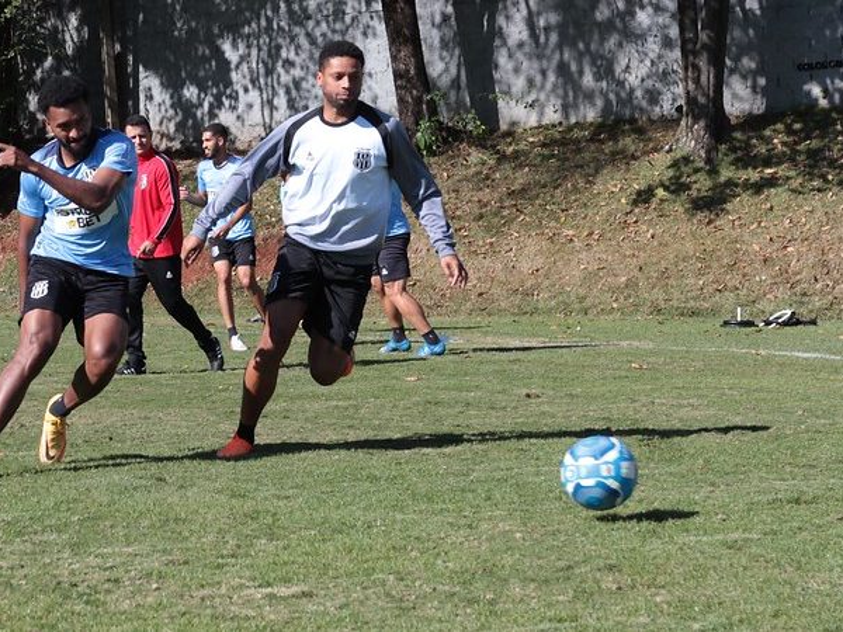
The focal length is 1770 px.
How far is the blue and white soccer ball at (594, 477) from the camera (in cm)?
675.0
